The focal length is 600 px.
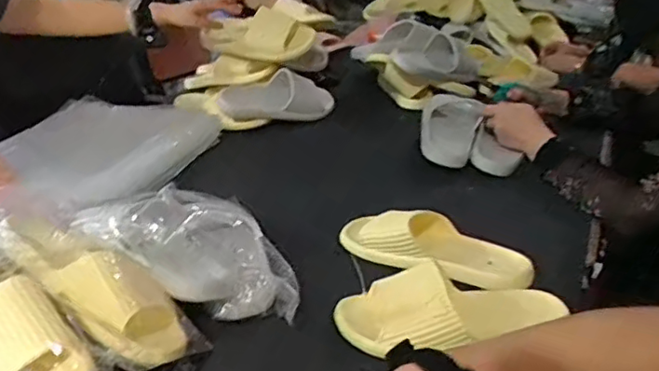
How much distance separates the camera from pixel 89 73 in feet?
5.042

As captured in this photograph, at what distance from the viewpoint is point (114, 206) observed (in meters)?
0.716

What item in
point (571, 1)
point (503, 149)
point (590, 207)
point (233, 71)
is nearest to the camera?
point (590, 207)

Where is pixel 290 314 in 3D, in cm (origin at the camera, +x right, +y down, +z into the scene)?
(-4.2, 14.1, 65.6)

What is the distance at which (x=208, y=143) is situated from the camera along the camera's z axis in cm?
123.3

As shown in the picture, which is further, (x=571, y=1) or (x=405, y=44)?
(x=571, y=1)

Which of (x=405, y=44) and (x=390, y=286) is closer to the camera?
(x=390, y=286)

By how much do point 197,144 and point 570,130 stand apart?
0.789m

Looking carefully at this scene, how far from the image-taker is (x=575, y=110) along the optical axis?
123.1cm

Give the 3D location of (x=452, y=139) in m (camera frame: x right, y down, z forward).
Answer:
(0.234, -0.088, 1.138)

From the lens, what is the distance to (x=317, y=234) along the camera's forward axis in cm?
119.8

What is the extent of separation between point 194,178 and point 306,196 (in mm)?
245

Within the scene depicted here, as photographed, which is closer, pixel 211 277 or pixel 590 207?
pixel 211 277

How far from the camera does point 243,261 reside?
2.308ft

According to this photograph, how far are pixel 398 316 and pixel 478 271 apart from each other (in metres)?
0.149

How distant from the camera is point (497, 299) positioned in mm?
700

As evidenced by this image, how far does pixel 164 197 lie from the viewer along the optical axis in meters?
0.754

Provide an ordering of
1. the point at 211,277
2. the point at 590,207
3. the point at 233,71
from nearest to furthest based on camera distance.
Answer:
the point at 211,277 → the point at 590,207 → the point at 233,71

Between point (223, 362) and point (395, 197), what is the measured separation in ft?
1.575

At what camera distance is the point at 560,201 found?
3.149ft

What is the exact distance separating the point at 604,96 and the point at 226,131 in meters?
0.770

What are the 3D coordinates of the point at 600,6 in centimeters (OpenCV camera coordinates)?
(101.7, -67.2, 224.5)

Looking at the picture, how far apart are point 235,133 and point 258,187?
0.123 meters
